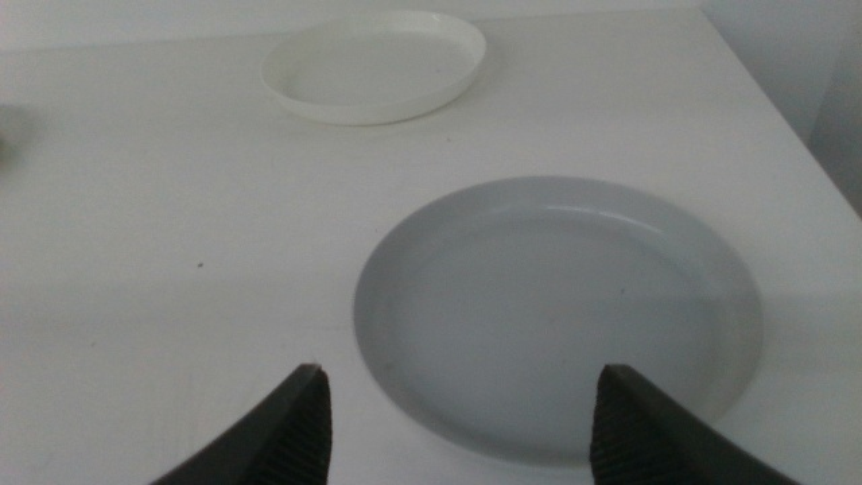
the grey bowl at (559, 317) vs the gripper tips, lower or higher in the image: higher
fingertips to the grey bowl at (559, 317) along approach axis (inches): 6
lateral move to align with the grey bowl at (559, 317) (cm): 6 to the right
